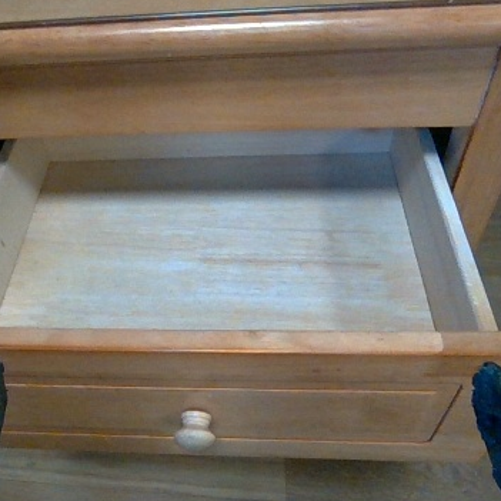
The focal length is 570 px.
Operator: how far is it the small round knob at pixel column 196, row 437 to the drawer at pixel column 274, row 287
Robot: 15.0 centimeters.
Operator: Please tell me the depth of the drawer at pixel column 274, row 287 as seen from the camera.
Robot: 43.8 centimeters.
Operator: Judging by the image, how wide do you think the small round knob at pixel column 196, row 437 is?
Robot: 2.2 centimeters.
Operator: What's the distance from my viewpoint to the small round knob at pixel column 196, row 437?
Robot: 32.8 centimeters.
